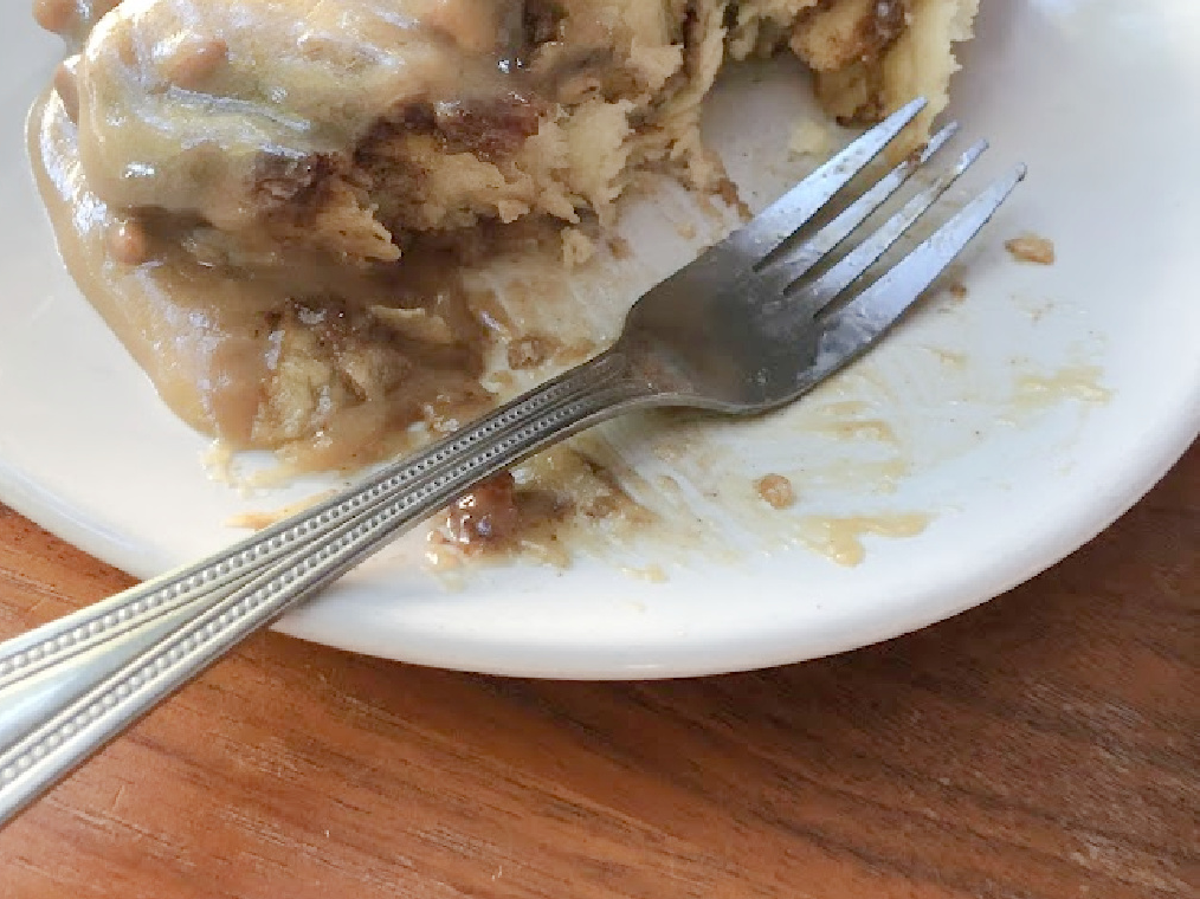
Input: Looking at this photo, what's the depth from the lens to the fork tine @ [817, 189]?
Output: 326 millimeters
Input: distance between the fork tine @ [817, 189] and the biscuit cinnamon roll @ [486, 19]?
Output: 58 millimeters
